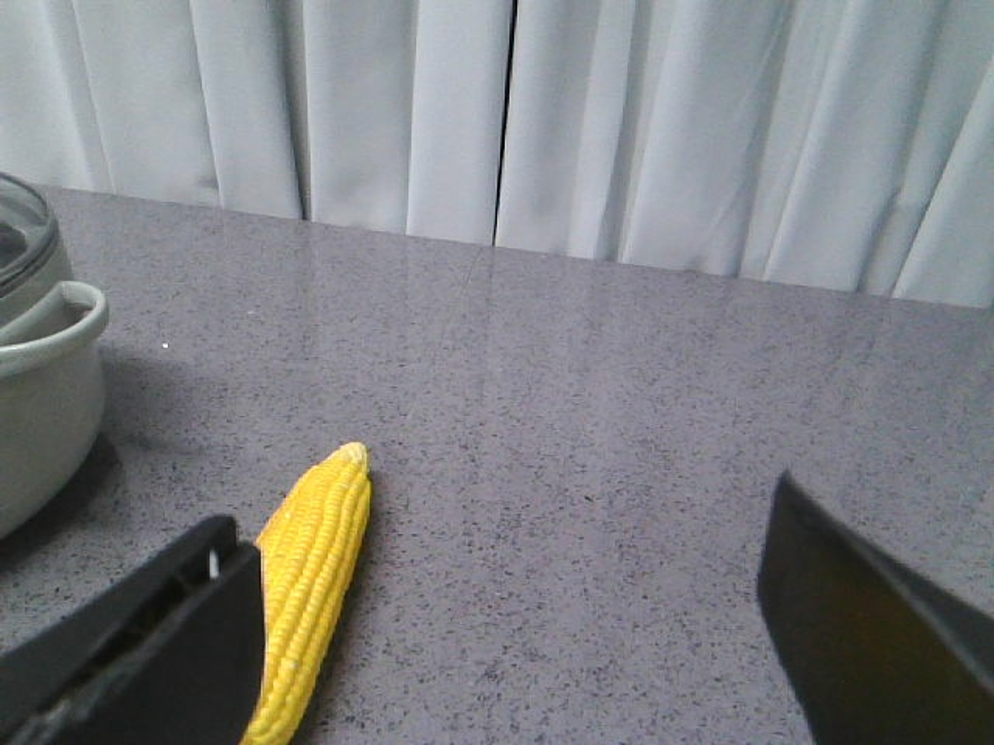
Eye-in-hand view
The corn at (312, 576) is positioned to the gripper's left.
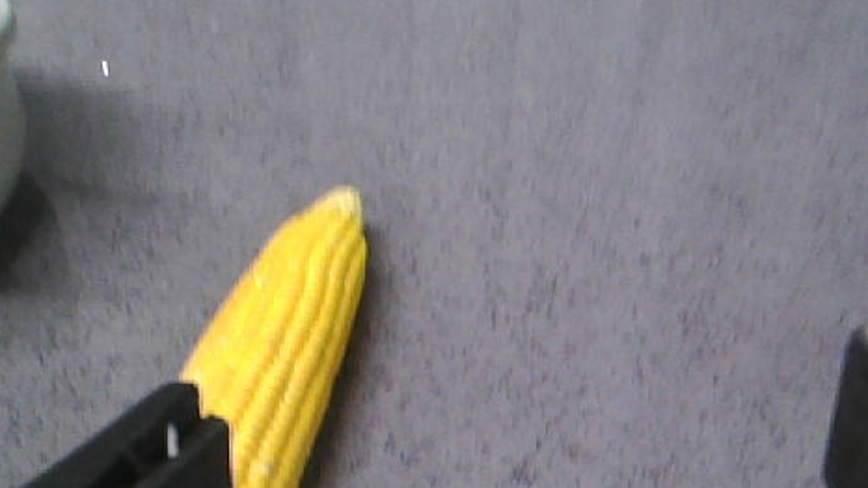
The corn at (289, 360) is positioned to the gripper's left.
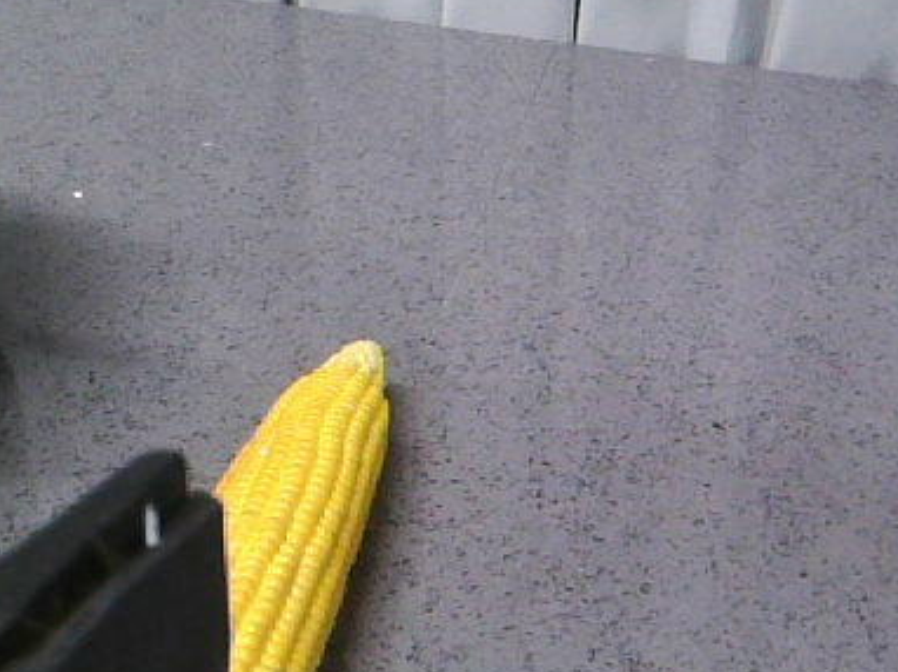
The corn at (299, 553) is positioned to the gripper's left.
